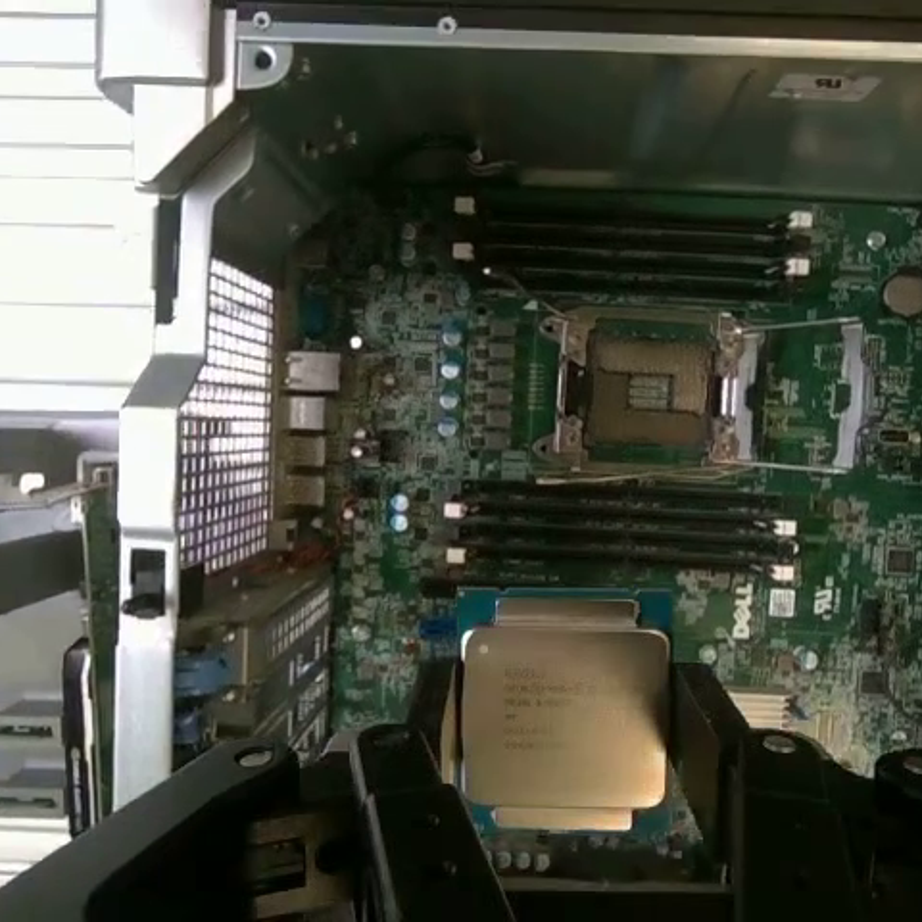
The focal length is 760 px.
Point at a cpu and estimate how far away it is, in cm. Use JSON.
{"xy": [565, 721], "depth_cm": 14.4}
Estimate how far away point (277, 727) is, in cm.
29.0
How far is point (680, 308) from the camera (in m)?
0.35
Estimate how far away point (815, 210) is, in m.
0.35
